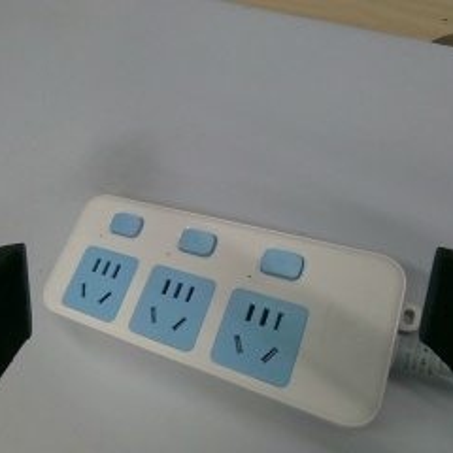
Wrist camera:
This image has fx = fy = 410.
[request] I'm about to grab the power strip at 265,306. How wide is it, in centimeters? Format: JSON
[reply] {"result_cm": 6.8}
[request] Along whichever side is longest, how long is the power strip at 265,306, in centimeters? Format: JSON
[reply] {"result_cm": 16.1}
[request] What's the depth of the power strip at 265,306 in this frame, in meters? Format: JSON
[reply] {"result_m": 0.173}
